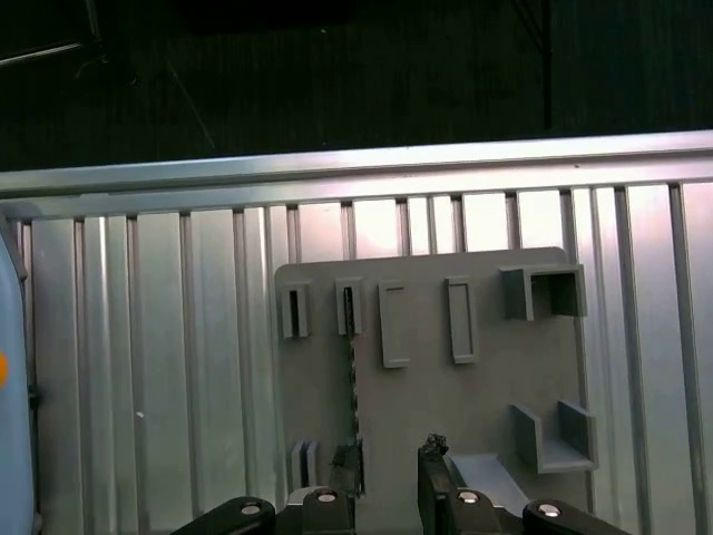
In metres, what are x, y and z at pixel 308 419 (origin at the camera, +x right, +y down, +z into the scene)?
(-0.033, 0.102, 0.309)

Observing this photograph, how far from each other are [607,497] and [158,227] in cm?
37.6

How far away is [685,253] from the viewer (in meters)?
0.32

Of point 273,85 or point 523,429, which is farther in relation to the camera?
point 273,85

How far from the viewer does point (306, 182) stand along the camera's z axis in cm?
32.1

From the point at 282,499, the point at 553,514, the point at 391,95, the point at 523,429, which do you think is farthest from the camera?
the point at 391,95

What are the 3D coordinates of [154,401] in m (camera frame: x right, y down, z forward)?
(-0.145, 0.093, 0.316)

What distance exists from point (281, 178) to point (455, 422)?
0.700 ft

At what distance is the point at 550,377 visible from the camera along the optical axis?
307 millimetres

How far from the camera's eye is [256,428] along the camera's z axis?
0.32 meters

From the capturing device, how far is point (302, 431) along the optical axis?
0.31m

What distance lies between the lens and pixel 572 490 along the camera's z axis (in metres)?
0.31

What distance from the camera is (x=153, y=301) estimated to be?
318 millimetres

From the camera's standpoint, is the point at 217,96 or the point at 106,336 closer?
the point at 106,336

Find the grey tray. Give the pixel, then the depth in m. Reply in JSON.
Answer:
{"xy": [479, 414], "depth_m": 0.307}

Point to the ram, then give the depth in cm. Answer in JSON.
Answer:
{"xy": [353, 380], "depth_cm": 30.1}

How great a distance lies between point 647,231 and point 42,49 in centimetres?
141.6

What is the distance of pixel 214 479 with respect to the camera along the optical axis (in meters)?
0.32

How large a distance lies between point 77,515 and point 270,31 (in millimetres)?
1159
